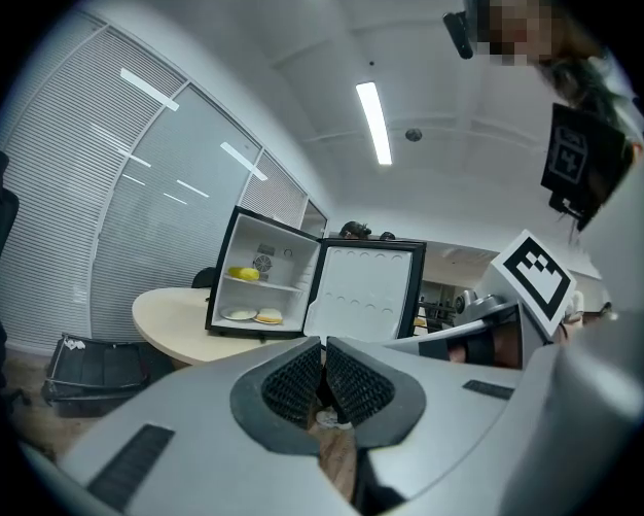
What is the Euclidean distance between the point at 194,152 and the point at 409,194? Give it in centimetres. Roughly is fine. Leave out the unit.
319
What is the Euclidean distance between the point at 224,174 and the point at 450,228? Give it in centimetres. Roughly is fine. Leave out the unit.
326
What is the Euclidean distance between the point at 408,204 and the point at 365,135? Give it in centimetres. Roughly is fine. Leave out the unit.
141
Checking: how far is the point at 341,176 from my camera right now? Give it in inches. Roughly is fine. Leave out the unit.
129
